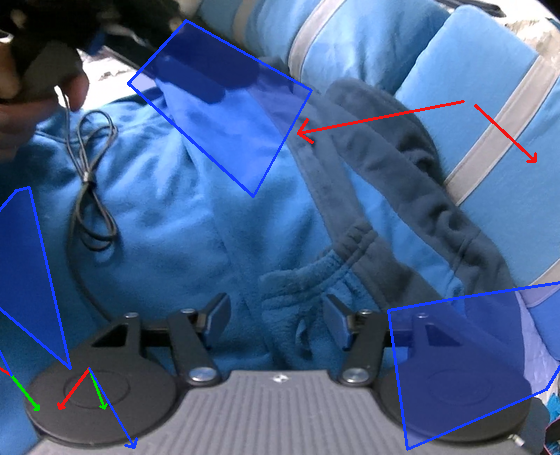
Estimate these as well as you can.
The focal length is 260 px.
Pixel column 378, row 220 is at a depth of 10 inches.
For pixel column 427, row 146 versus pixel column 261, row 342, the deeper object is pixel column 427, row 146.
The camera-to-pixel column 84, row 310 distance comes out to 5 inches.
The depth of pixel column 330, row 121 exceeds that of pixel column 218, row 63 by 10 inches.
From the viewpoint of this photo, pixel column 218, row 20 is 18 inches away.
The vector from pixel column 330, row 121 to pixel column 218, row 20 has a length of 18 inches.
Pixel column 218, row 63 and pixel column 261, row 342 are 6 inches apart.
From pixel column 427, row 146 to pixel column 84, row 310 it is 16 inches.
